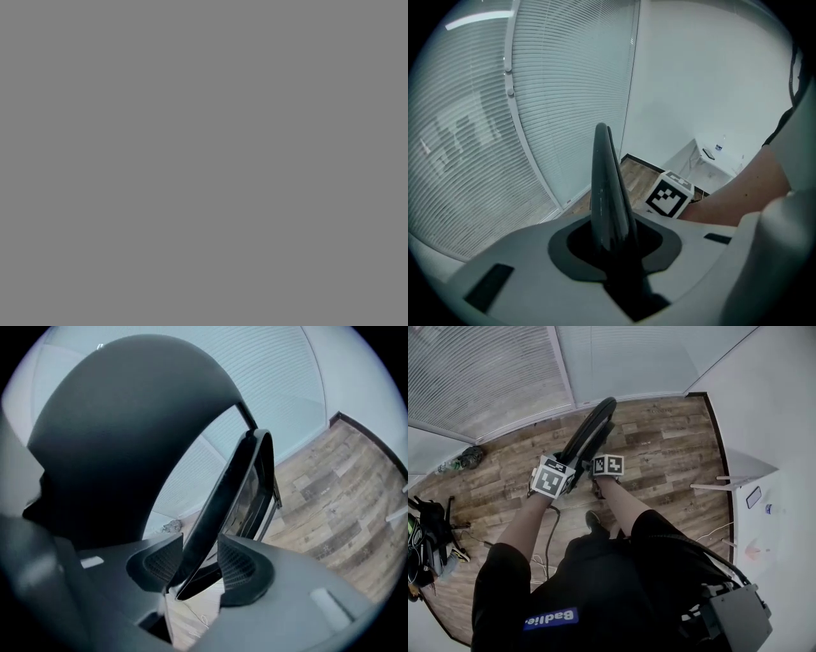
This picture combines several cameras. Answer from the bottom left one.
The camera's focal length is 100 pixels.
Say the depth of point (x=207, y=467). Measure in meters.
I'd estimate 0.781 m.
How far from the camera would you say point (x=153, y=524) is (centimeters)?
It's about 155.0 cm away.
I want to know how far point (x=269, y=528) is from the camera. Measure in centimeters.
About 63.8 cm.
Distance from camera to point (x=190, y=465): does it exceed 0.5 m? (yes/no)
Yes
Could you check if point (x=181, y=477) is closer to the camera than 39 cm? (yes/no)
No
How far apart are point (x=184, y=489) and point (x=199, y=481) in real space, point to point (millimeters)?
Close to 191 mm.
